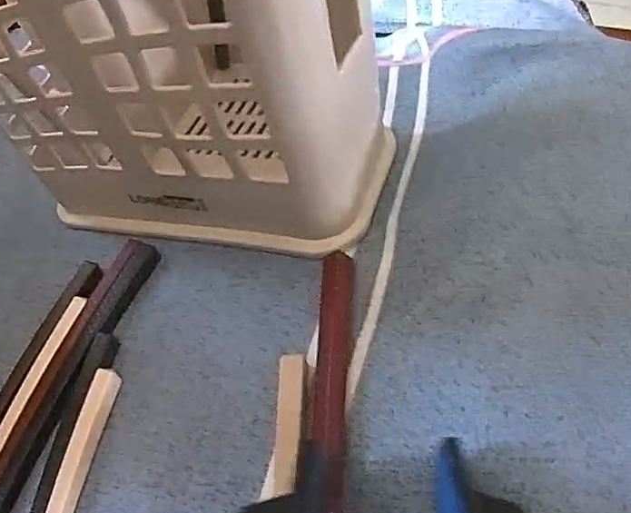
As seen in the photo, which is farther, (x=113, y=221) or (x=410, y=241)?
(x=113, y=221)

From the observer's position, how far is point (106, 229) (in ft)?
0.664

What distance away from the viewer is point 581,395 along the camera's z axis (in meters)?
0.128

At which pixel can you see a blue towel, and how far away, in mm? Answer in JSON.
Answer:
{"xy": [575, 237], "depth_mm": 153}

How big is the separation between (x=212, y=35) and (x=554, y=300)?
0.369 feet

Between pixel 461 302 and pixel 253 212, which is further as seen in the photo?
pixel 253 212

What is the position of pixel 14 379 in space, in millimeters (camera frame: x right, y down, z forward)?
(-103, 38, 166)

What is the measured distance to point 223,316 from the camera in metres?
0.169

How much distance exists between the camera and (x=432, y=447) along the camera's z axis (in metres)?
0.130

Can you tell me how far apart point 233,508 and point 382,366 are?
0.054 metres

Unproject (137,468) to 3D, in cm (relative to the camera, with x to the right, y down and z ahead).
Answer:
(-5.1, 5.7, 14.3)

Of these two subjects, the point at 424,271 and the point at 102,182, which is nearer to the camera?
the point at 424,271

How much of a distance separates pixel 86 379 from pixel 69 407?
0.010 m

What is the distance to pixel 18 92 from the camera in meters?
0.160

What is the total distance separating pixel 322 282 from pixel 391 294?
0.021 metres

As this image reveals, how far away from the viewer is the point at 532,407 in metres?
0.130

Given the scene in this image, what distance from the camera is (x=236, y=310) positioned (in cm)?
16.9

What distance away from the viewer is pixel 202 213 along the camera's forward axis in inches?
7.24
